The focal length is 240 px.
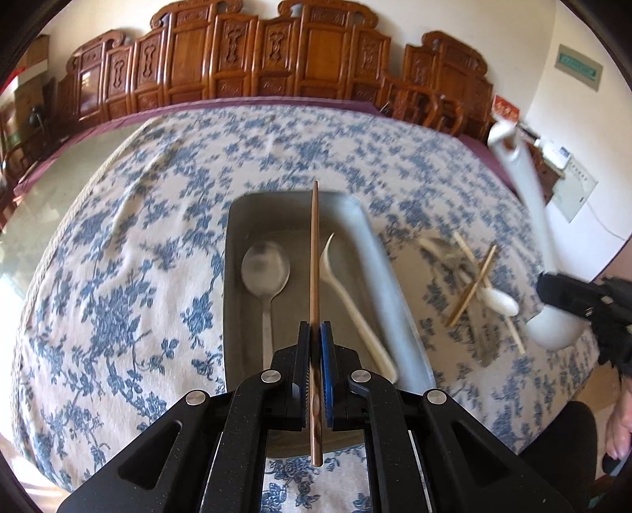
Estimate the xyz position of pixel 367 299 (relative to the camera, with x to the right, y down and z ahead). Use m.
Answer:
(0.048, 0.028, 0.218)

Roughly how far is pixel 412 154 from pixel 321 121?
225 mm

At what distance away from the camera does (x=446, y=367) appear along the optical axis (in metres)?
0.190

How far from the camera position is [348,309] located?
21.2 centimetres

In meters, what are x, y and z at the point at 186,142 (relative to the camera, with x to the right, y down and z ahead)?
(-0.252, -0.247, 0.379)

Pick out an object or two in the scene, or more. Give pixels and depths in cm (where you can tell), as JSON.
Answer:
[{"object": "ladle", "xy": [533, 221]}, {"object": "metal tray", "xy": [237, 205], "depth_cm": 20.2}, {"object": "white spoon", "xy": [348, 296], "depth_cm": 20.9}, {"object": "brown chopstick", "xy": [314, 253]}, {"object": "metal spoon", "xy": [265, 272], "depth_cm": 20.7}]

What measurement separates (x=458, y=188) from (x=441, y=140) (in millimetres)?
313

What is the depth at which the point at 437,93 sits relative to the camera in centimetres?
62.6

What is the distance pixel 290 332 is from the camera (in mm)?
194

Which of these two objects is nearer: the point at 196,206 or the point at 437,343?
the point at 437,343

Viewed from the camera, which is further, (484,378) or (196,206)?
(196,206)

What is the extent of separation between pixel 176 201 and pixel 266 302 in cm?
19.4

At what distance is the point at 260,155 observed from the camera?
0.361 m

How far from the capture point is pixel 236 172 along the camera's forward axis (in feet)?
1.064

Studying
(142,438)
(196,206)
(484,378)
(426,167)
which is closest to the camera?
(142,438)

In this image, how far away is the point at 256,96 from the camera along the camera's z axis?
97.8 centimetres

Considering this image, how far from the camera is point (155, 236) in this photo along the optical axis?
0.234 meters

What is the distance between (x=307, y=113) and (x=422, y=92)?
542mm
